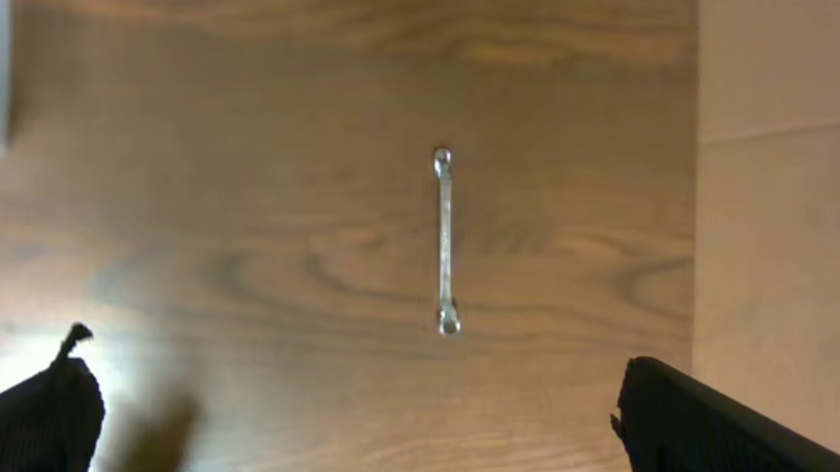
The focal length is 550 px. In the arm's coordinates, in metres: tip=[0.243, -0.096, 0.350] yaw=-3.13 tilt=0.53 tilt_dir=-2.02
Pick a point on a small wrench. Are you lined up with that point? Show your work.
Small wrench: at (444, 156)
Going straight down, the gripper lands at: (245, 263)
Error right in the image ≈ 0.173 m
Error up in the image ≈ 0.095 m
Image right, in the arm's axes = (cos(yaw), sin(yaw)) = (cos(-3.13), sin(-3.13)) = (-1.000, -0.012)
Image up, in the arm's axes = (-sin(yaw), cos(yaw)) = (0.012, -1.000)
Move = error right × image right + error up × image up = 0.173 × (-1.000, -0.012) + 0.095 × (0.012, -1.000) = (-0.172, -0.097) m
New position = tip + move = (0.243, -0.096) + (-0.172, -0.097) = (0.071, -0.193) m
Distance to move = √((-0.172)² + (-0.097)²) = 0.197 m
Lined up (within 0.02 m)? 0.197 ≥ 0.02, so no
